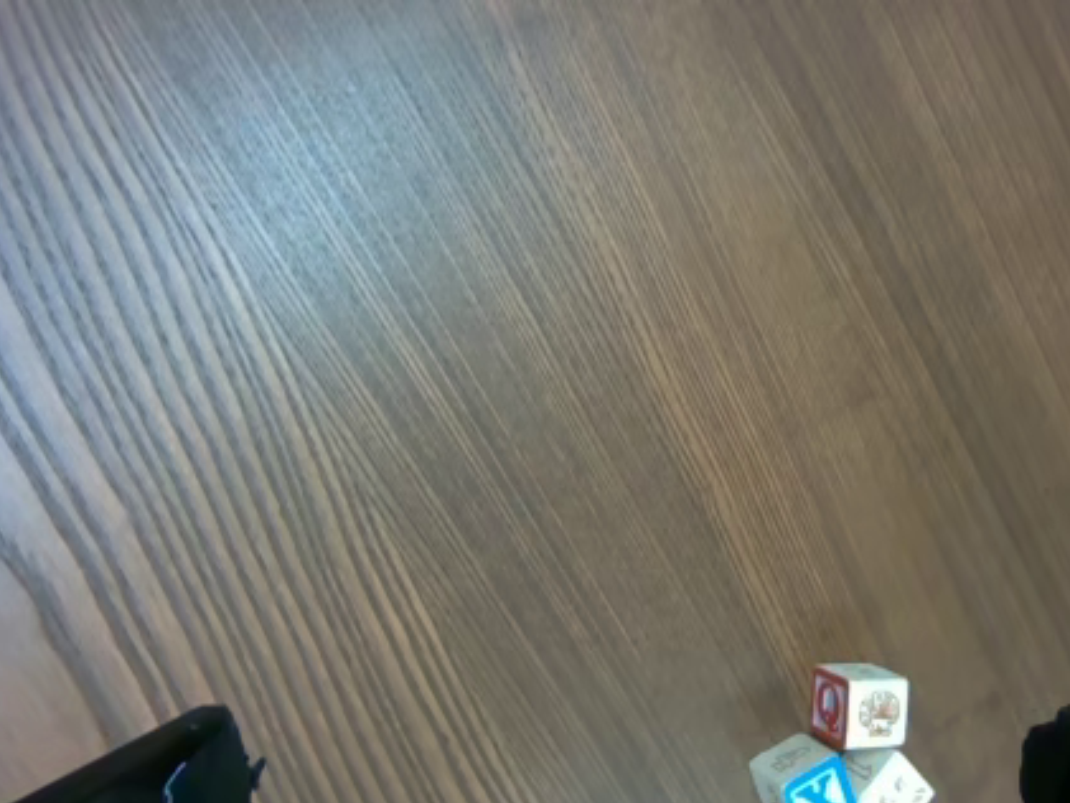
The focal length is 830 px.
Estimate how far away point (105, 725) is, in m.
0.282
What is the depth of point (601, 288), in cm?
34.2
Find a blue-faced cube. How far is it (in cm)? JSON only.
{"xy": [796, 773], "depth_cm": 34.1}
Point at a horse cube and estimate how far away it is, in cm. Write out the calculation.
Position in the image: (860, 695)
Opposite edges: (814, 706), (906, 706)
Apparent size = 906 - 814 = 92 px
Actual size: about 3.9 cm
Distance from the camera = focal length * actual size / apparent size = 830 * 3.9 / 92 = 35.2 cm
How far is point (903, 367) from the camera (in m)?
0.395
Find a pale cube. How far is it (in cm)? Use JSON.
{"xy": [888, 783], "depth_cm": 35.5}
